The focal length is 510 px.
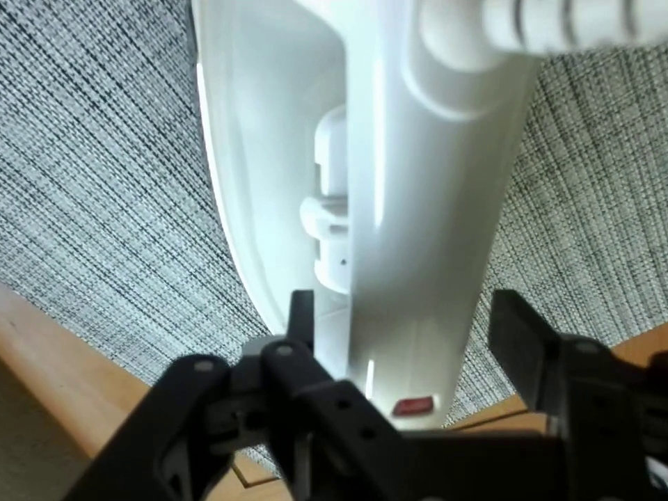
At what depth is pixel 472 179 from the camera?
0.375 ft

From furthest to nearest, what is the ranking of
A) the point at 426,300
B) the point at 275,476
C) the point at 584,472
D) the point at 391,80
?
the point at 275,476
the point at 426,300
the point at 391,80
the point at 584,472

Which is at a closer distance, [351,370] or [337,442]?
[337,442]

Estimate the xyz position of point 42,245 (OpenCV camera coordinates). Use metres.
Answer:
(-0.138, -0.002, 0.235)

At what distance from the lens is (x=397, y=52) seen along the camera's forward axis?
97mm

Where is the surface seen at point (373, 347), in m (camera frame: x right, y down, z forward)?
(0.011, 0.028, 0.145)

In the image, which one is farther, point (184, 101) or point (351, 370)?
point (184, 101)

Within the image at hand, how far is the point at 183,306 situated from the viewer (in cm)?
26.8

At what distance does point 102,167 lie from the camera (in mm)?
218

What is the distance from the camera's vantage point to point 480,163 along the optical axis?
0.113 meters

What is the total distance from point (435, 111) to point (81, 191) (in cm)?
18.0

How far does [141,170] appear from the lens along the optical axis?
0.728ft

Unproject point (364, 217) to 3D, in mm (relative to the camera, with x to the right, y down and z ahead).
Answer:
(7, -8, 123)

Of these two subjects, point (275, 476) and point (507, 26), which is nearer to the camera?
point (507, 26)

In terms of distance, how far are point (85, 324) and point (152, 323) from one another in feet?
0.112

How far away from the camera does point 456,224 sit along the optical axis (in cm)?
12.1

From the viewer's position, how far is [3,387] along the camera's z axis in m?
0.283

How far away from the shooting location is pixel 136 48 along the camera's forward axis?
0.194 m

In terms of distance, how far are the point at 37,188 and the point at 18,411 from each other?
0.156m

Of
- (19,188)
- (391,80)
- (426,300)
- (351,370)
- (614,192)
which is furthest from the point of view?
(614,192)

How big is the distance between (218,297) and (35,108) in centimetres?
12.1

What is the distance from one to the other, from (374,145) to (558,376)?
6.9 centimetres

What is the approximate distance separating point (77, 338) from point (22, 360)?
35 mm
